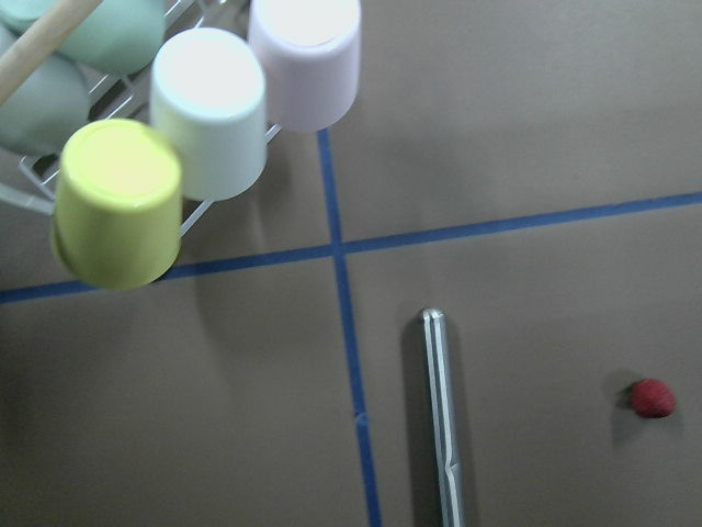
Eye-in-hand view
estimated depth of the surface at (499,362) (cm) = 41
the surface at (661,24) camera distance (cm) = 44
the surface at (178,121)-to-surface at (432,447) depth gap (cm) = 12
the surface at (661,24) to the surface at (502,423) dist (cm) = 36
depth reading for the surface at (535,300) (cm) = 41
